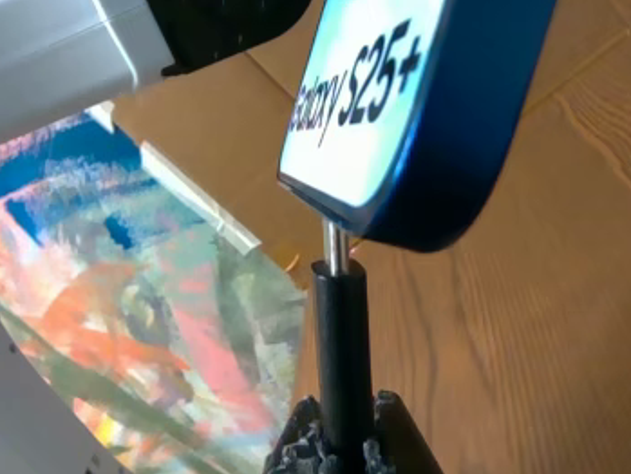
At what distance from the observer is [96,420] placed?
1154mm

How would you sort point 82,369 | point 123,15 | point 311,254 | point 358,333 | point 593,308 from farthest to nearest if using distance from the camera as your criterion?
point 82,369
point 311,254
point 593,308
point 123,15
point 358,333

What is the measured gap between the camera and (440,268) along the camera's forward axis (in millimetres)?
668

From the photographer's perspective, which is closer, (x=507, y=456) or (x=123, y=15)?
(x=123, y=15)

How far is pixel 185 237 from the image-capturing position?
0.95 metres

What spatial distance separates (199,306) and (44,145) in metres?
0.35

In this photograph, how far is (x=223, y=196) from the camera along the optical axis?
904 mm

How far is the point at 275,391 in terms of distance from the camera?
1.09 metres

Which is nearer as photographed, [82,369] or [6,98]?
[6,98]

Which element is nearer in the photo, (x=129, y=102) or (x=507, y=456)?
(x=507, y=456)

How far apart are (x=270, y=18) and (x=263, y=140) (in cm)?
65.3

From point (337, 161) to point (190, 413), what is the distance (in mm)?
1144

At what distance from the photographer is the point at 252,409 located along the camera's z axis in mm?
1112

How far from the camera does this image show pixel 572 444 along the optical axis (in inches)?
15.06

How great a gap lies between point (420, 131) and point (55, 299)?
1084 millimetres

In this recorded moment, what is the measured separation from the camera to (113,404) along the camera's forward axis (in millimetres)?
1130

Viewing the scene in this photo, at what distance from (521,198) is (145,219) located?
58.1 centimetres

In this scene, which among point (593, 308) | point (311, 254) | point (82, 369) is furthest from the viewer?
point (82, 369)

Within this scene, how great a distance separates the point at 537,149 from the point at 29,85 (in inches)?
23.59

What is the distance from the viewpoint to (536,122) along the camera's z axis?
2.435ft

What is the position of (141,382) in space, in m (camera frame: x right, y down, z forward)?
(-0.320, 0.270, 1.101)

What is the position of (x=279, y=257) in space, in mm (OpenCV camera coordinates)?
(-57, 33, 954)

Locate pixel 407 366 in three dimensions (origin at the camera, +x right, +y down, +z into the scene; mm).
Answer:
(93, 129, 585)
